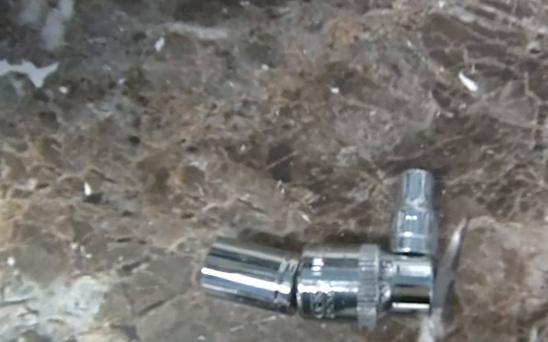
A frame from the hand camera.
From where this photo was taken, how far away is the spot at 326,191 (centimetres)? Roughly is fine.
11
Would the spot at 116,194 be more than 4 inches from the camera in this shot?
yep
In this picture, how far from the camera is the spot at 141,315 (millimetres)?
114
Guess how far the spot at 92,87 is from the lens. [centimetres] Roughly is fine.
14
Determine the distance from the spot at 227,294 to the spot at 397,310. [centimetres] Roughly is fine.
4
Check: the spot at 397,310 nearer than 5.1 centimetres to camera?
nope
